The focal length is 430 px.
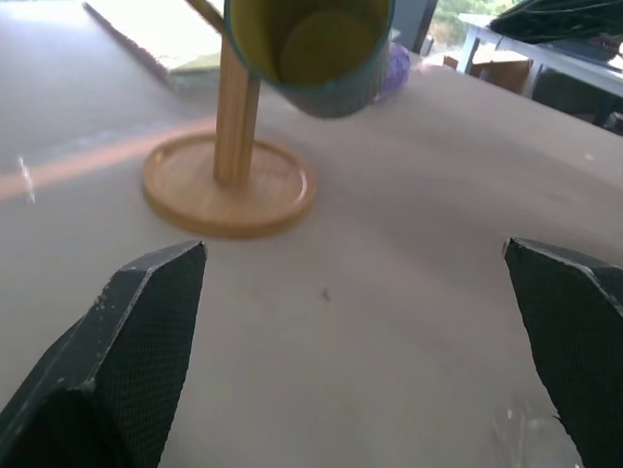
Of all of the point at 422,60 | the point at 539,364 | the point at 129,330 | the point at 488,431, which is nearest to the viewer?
the point at 129,330

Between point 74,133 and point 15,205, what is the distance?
9.8cm

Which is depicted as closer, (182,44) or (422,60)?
(182,44)

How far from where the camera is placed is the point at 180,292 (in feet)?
0.275

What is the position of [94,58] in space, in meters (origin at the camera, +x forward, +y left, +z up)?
(0.458, 0.233, 0.189)

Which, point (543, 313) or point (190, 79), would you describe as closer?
point (543, 313)

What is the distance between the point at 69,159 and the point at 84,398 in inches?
11.30

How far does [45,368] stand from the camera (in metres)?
0.059

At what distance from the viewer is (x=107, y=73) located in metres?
0.435

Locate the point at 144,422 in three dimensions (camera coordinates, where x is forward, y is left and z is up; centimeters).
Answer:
(6.7, 2.6, -2.9)

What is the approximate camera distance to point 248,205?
0.938 feet

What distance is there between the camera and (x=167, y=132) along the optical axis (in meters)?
0.361

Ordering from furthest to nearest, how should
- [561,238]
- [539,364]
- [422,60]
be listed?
[422,60] → [561,238] → [539,364]

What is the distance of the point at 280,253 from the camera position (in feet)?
0.878

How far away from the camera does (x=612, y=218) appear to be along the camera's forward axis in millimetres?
393

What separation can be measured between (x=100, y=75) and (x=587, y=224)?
48.2 cm

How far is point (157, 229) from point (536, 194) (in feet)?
1.111

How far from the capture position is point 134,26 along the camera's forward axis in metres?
0.522

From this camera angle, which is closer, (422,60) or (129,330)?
(129,330)

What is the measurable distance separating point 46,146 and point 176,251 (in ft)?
0.908

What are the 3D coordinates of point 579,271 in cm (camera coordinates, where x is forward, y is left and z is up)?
(7.2, -4.6, -0.6)

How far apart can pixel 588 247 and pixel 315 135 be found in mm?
255

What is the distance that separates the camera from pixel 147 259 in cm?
8.2
